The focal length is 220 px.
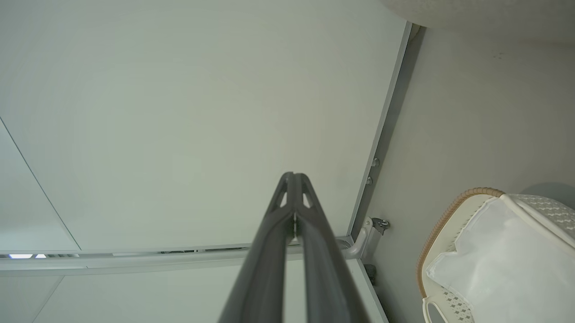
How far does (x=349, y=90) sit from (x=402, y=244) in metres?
0.571

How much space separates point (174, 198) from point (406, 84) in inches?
36.91

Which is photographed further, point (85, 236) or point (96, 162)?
point (85, 236)

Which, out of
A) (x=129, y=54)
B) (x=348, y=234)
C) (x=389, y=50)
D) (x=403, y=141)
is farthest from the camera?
(x=348, y=234)

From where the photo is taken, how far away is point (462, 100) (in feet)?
1.789

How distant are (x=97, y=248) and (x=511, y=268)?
4.420 feet

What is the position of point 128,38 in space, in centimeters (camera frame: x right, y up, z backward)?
(-40.5, 35.2, -54.3)

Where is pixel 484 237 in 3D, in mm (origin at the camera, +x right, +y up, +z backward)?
(376, -117, -409)

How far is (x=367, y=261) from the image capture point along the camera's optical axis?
3.445 ft

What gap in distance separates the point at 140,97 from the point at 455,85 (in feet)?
2.833

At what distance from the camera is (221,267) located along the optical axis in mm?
920

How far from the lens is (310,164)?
0.843 metres

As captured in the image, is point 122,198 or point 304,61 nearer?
point 304,61

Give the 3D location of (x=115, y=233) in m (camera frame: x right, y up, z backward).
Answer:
(-0.705, -0.233, -0.884)

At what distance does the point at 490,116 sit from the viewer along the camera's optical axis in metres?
0.476

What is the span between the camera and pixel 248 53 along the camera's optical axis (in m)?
0.613

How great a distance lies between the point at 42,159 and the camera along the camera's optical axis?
2.197 ft

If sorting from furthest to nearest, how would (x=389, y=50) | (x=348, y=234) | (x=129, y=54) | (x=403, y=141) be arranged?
(x=348, y=234)
(x=403, y=141)
(x=389, y=50)
(x=129, y=54)

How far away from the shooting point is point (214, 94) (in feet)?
2.158

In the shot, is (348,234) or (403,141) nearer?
(403,141)

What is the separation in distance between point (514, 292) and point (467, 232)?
12.3 cm

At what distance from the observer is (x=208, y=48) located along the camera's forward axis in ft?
1.936

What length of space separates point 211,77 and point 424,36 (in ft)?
2.160
